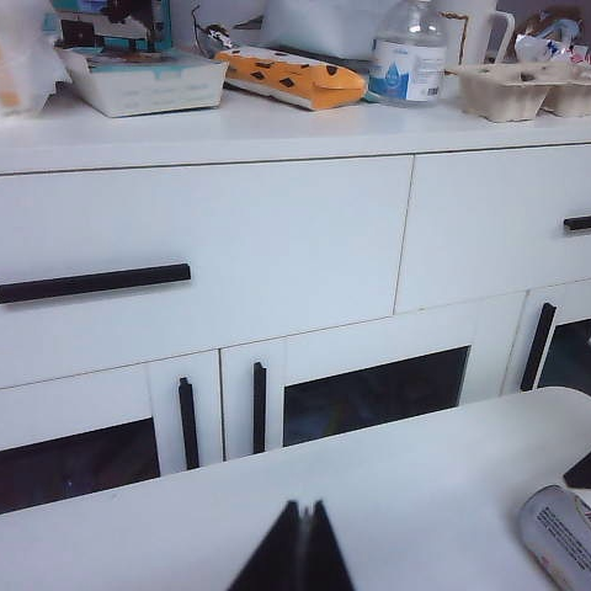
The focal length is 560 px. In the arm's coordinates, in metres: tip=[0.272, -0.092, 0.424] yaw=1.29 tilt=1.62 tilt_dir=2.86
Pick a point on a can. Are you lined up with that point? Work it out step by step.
Can: pixel (585, 557)
Going straight down, the gripper lands: below the picture
Error right in the picture ≈ 0.208 m
Error up in the picture ≈ 0.249 m
Picture right, in the arm's axes = (cos(yaw), sin(yaw)) = (cos(1.29), sin(1.29)) = (0.277, 0.961)
Picture up, in the arm's axes = (-sin(yaw), cos(yaw)) = (-0.961, 0.277)
Move = error right × picture right + error up × picture up = 0.208 × (0.277, 0.961) + 0.249 × (-0.961, 0.277) = (-0.182, 0.269) m
New position = tip + move = (0.272, -0.092) + (-0.182, 0.269) = (0.090, 0.177) m
Length of the move = √((-0.182)² + 0.269²) = 0.325 m
Lined up (within 0.02 m)? 0.325 ≥ 0.02, so no
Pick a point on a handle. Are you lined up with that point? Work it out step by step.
Handle: pixel (153, 276)
Going straight down, the gripper lands: below the picture
Error right in the picture ≈ -0.166 m
Error up in the picture ≈ 0.377 m
Picture right, in the arm's axes = (cos(yaw), sin(yaw)) = (cos(1.29), sin(1.29)) = (0.277, 0.961)
Picture up, in the arm's axes = (-sin(yaw), cos(yaw)) = (-0.961, 0.277)
Move = error right × picture right + error up × picture up = -0.166 × (0.277, 0.961) + 0.377 × (-0.961, 0.277) = (-0.408, -0.055) m
New position = tip + move = (0.272, -0.092) + (-0.408, -0.055) = (-0.136, -0.147) m
Length of the move = √((-0.408)² + (-0.055)²) = 0.412 m
Lined up (within 0.02 m)? 0.412 ≥ 0.02, so no
